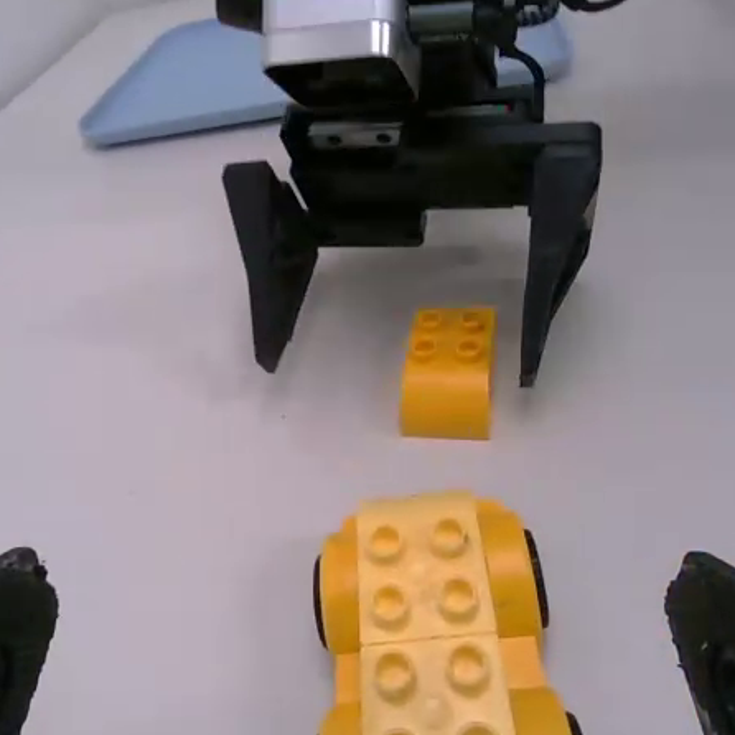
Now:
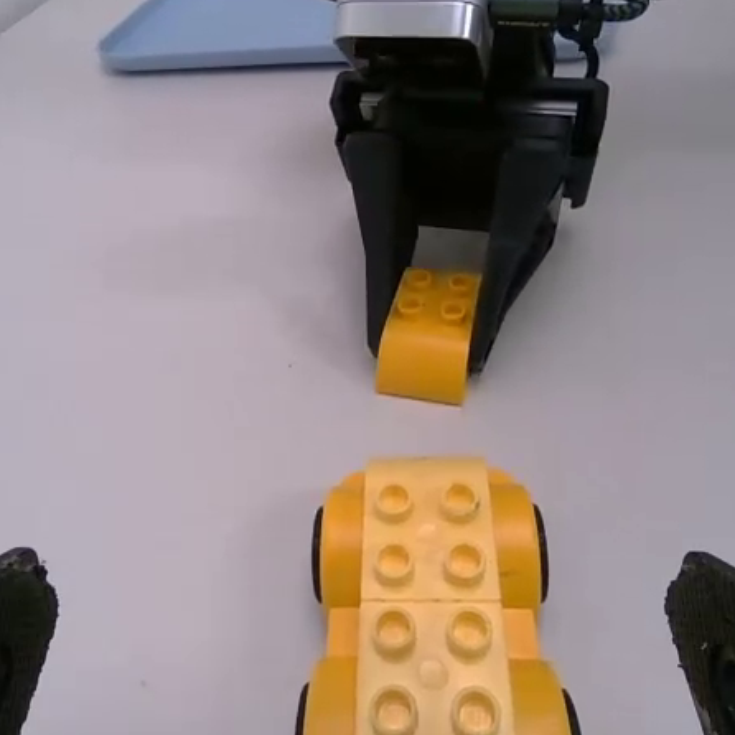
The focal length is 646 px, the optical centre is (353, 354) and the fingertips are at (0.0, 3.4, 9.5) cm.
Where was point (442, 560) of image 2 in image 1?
[436, 597]
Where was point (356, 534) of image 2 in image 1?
[353, 579]
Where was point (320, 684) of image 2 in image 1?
[329, 734]
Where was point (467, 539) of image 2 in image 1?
[458, 574]
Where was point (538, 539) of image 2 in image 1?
[531, 565]
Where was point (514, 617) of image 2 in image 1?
[517, 645]
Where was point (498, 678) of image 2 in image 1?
[499, 710]
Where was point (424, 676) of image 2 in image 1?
[426, 716]
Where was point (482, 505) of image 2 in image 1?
[470, 538]
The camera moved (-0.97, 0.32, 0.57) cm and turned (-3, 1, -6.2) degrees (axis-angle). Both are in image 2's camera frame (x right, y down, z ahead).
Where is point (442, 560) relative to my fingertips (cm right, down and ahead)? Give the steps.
Match in image 1: (436, 597)
Lens distortion: small
Corrected for the turn = (436, 597) rotated by (3, -1, 6.2) degrees = (399, 566)
Shift in x = 399 - 442 = -43 px
Pixels from centre = 399 - 353 = 46 px
Depth = (focal length * move right - pixels from centre * move ahead) / shift = (646 * (-0.97) - 46 * 0.57) / (-43) = (-626.62 - 26.22) / (-43) = -652.84 / (-43) = 15.2 cm
Right of the camera = (x - centre x) * depth / focal length = (442 - 353) * 15.2 / 646 = 2.1 cm
Down from the camera = (y - centre y) * depth / focal length = (560 - 354) * 15.2 / 646 = 4.8 cm
Offset = (right, down, depth) - fingertips = (2.1, 4.8, 15.2) - (0.0, 3.4, 9.5) = (2.1, 1.4, 5.7) cm
Would closing now pinch that exact spot? no
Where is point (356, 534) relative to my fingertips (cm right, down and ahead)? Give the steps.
Match in image 1: (353, 579)
Lens distortion: small
Corrected for the turn = (353, 579) rotated by (3, -1, 6.2) degrees = (320, 540)
Shift in x = 320 - 356 = -36 px
Pixels from centre = 320 - 353 = -33 px
Depth = (focal length * move right - pixels from centre * move ahead) / shift = (646 * (-0.97) - (-33) * 0.57) / (-36) = (-626.62 - (-18.81)) / (-36) = -607.81 / (-36) = 16.9 cm
Right of the camera = (x - centre x) * depth / focal length = (356 - 353) * 16.9 / 646 = 0.1 cm
Down from the camera = (y - centre y) * depth / focal length = (534 - 354) * 16.9 / 646 = 4.7 cm
Offset = (right, down, depth) - fingertips = (0.1, 4.7, 16.9) - (0.0, 3.4, 9.5) = (0.1, 1.3, 7.4) cm
Would closing now pinch that exact spot? no
